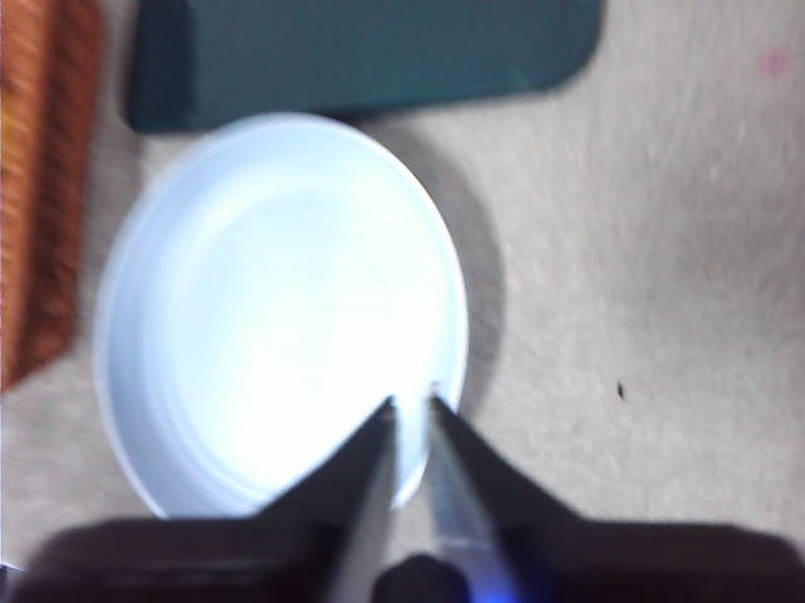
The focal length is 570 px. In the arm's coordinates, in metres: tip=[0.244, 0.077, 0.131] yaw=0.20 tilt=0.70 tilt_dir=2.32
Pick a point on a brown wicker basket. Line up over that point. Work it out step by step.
Brown wicker basket: at (52, 37)
Going straight down, the gripper lands at: (530, 431)
Gap right in the picture ≈ -0.229 m
Gap up in the picture ≈ 0.199 m
Picture right, in the arm's axes = (cos(yaw), sin(yaw)) = (cos(0.20), sin(0.20)) = (0.980, 0.199)
Picture up, in the arm's axes = (-sin(yaw), cos(yaw)) = (-0.199, 0.980)
Move = gap right × picture right + gap up × picture up = -0.229 × (0.980, 0.199) + 0.199 × (-0.199, 0.980) = (-0.264, 0.149) m
New position = tip + move = (0.244, 0.077) + (-0.264, 0.149) = (-0.020, 0.226) m
Distance to move = √((-0.264)² + 0.149²) = 0.303 m
Lined up before the move (within 0.02 m)? 0.303 ≥ 0.02, so no
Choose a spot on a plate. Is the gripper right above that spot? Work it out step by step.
Plate: at (283, 294)
Going straight down, the gripper lands at: (530, 431)
Gap right in the picture ≈ -0.115 m
Gap up in the picture ≈ 0.063 m
Picture right, in the arm's axes = (cos(yaw), sin(yaw)) = (cos(0.20), sin(0.20)) = (0.980, 0.199)
Picture up, in the arm's axes = (-sin(yaw), cos(yaw)) = (-0.199, 0.980)
Move = gap right × picture right + gap up × picture up = -0.115 × (0.980, 0.199) + 0.063 × (-0.199, 0.980) = (-0.125, 0.039) m
New position = tip + move = (0.244, 0.077) + (-0.125, 0.039) = (0.119, 0.116) m
Distance to move = √((-0.125)² + 0.039²) = 0.131 m
Lined up (within 0.02 m)? 0.131 ≥ 0.02, so no
